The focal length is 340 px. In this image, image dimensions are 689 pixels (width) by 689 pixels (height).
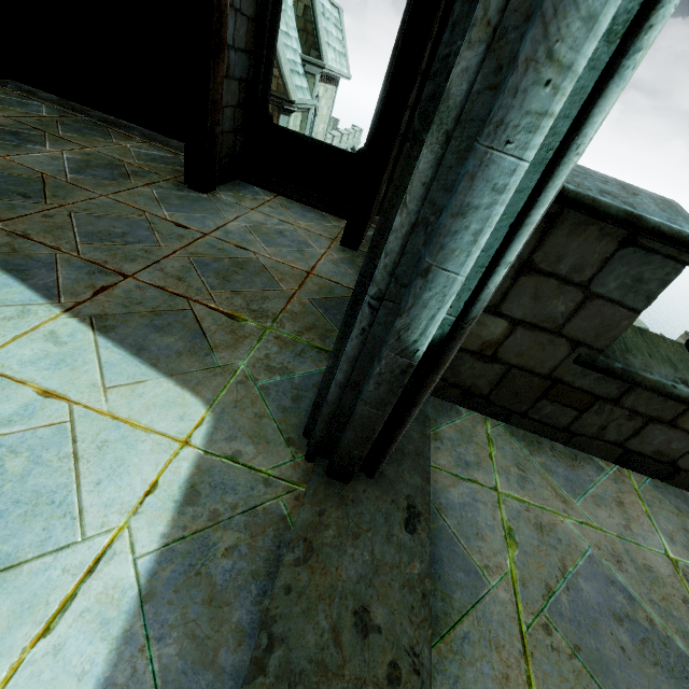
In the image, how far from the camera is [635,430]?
2547 millimetres

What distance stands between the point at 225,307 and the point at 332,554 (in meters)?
2.04

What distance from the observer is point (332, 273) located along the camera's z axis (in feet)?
12.9

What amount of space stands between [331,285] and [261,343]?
1.33 m

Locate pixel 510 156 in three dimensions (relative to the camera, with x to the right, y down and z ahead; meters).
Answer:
(0.44, -0.50, 0.92)

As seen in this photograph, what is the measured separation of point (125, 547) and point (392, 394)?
49.8 inches

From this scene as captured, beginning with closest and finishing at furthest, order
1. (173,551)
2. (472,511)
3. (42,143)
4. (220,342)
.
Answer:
(173,551) → (472,511) → (220,342) → (42,143)

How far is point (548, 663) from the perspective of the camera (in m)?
1.54

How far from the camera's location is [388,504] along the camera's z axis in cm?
185

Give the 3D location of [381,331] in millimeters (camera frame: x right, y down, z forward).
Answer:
(153, -55, 1419)

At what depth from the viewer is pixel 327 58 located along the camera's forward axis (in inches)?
666

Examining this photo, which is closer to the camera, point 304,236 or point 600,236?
point 600,236

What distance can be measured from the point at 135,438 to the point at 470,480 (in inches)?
77.8

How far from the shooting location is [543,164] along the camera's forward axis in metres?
1.00

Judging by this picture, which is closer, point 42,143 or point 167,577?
point 167,577

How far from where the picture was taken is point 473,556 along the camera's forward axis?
182 centimetres

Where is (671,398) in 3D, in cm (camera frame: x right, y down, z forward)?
(220, 37, 232)

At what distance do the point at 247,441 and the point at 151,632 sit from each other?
2.86 feet

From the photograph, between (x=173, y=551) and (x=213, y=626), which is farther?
(x=173, y=551)

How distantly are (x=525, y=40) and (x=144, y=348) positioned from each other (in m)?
2.39

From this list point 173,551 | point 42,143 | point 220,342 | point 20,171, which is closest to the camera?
point 173,551

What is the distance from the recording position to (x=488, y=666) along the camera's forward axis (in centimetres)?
146

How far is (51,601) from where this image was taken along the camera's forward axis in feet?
4.03
